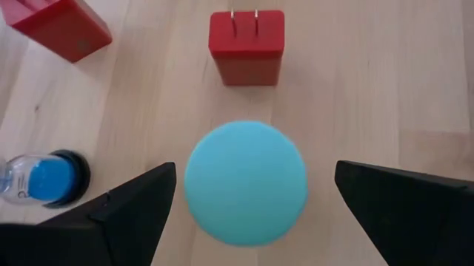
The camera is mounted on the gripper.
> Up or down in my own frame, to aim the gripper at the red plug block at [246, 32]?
up
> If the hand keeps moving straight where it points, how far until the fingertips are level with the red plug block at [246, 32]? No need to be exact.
around 59mm
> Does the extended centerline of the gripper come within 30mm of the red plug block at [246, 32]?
no
